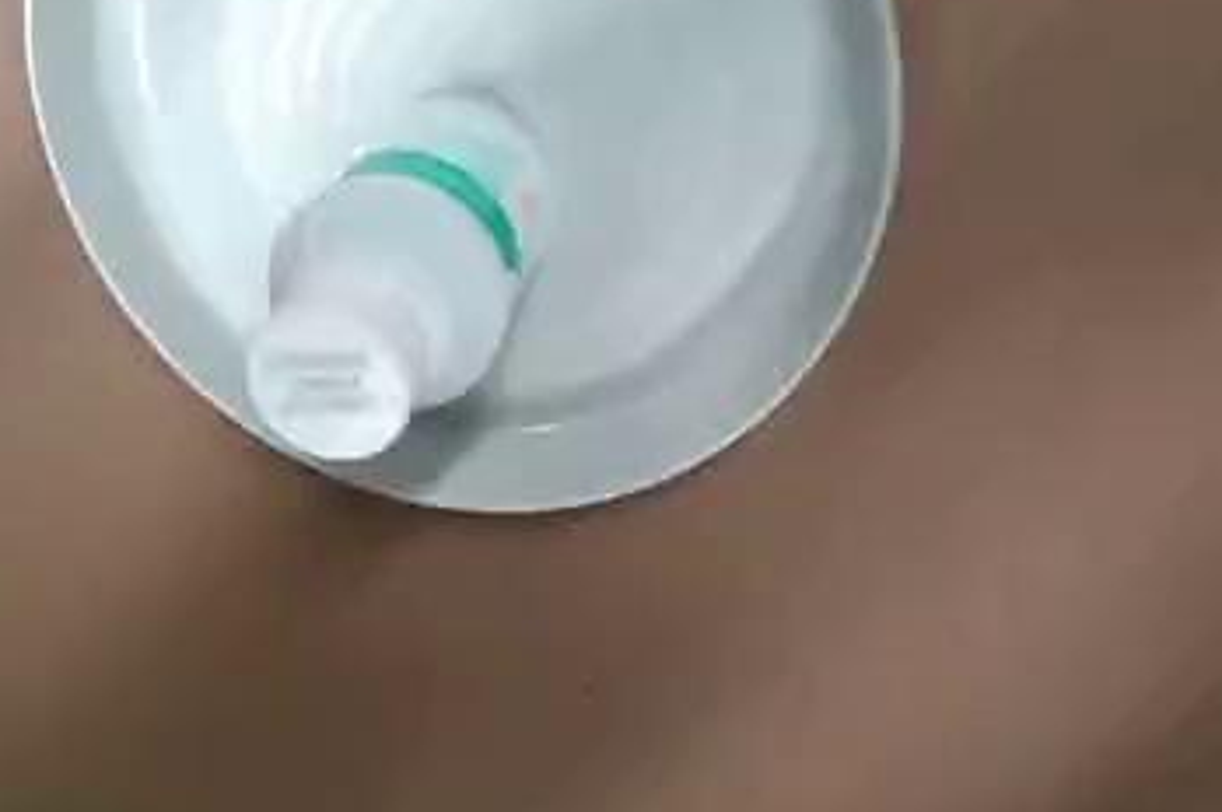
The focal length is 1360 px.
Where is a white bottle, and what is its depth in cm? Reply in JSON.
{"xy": [400, 267], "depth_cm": 23.5}
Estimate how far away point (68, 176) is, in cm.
30.0
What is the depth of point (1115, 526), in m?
0.35
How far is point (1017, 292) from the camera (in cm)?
31.5
